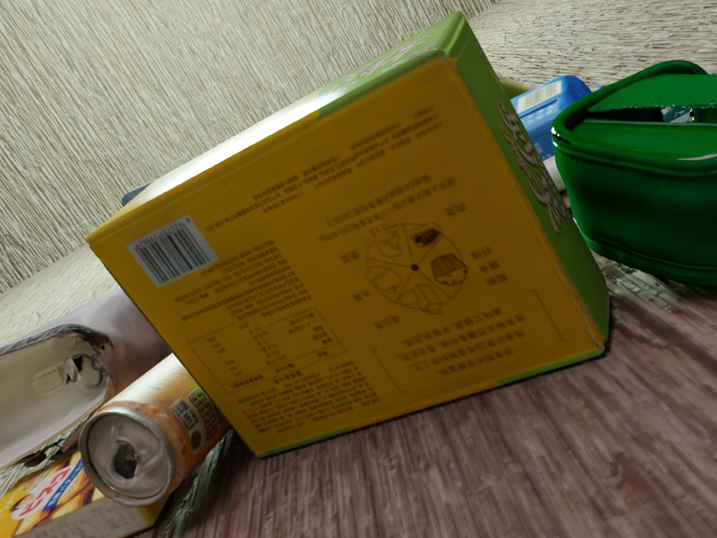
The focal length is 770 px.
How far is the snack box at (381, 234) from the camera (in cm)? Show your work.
Edge pixels: (186, 369), (546, 171)
Real size ≈ 20.6 cm
Apparent size = √((546 - 186)² + (369 - 171)²) = 411 px
Depth = focal length · real size / apparent size = 770 · 20.6 / 411 = 38.6 cm
